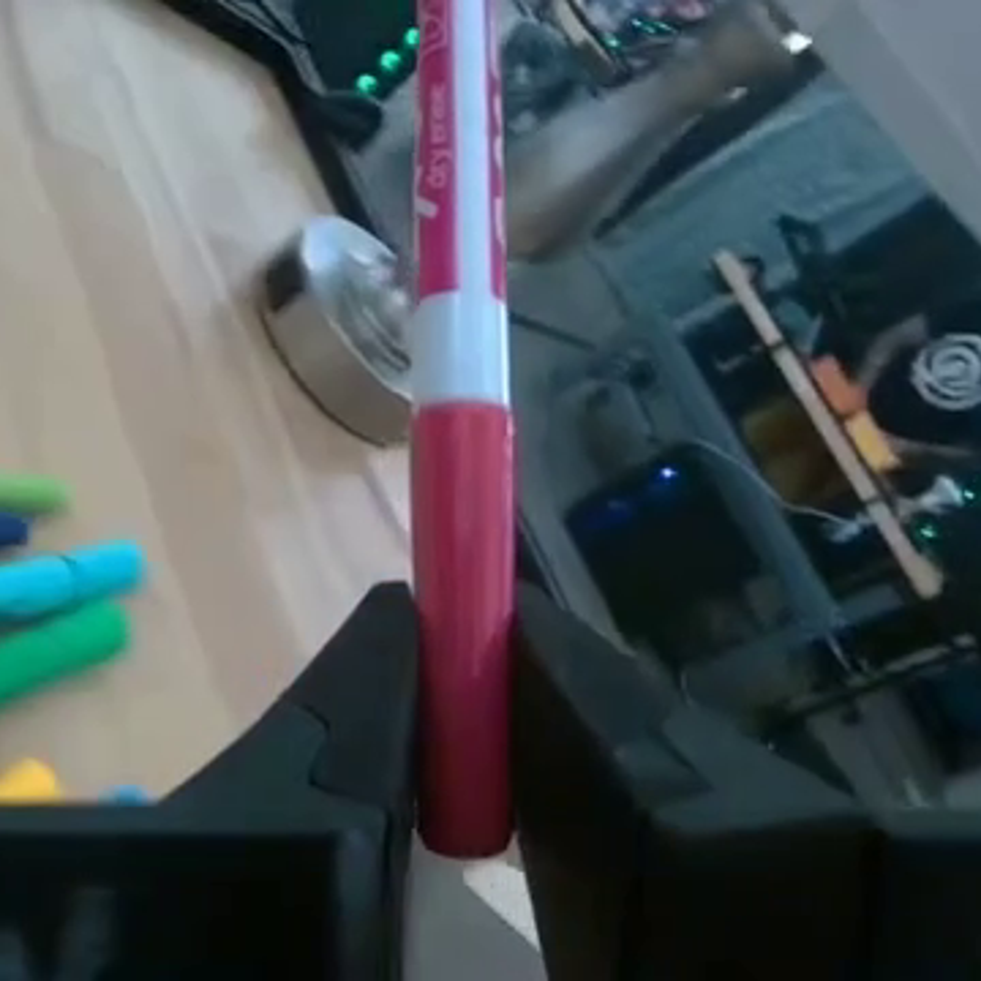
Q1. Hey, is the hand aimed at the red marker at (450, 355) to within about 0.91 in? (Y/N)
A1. N

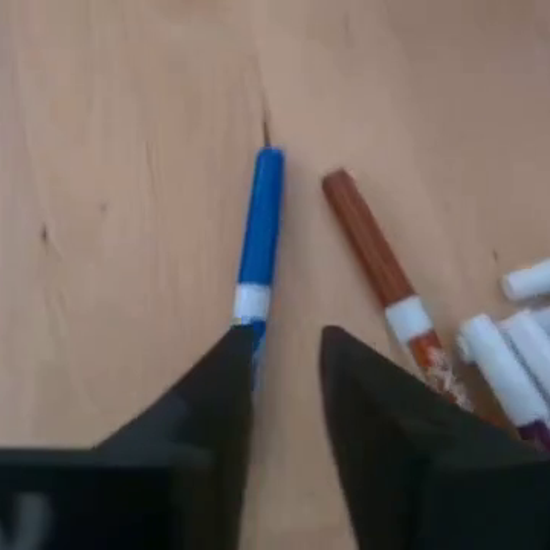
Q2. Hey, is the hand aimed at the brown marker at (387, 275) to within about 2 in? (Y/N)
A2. Y

